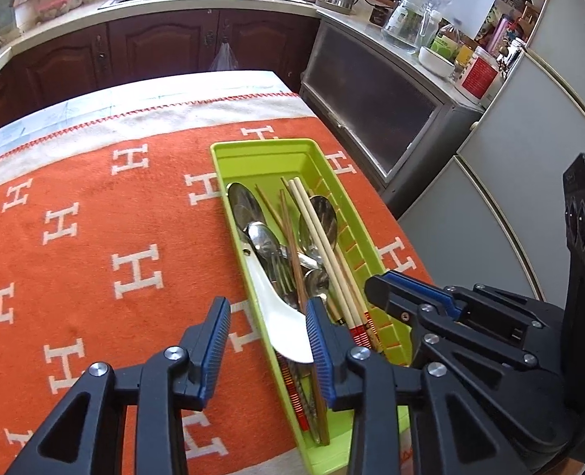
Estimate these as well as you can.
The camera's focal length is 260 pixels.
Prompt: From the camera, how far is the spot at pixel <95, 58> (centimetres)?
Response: 49 cm.

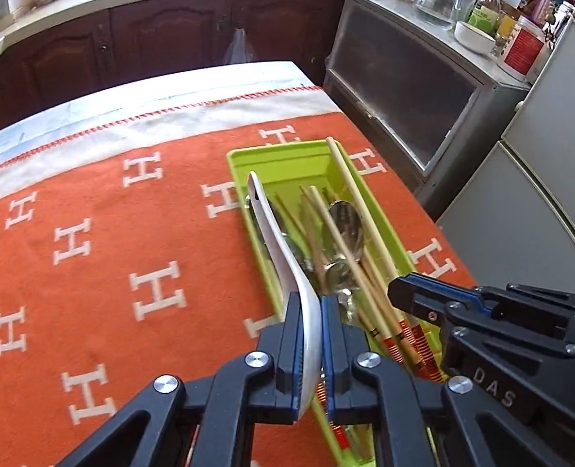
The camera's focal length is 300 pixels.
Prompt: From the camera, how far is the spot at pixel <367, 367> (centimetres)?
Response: 7 cm.

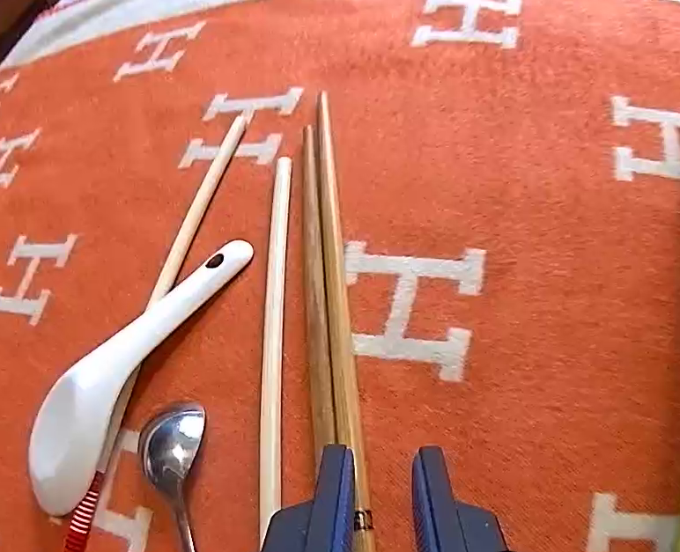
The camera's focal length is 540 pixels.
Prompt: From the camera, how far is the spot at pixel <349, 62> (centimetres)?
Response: 23 cm.

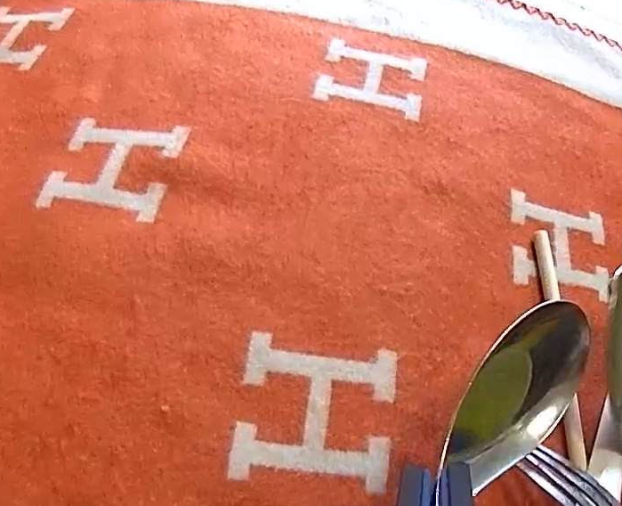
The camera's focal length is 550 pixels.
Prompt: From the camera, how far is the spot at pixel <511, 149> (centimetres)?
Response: 23 cm.

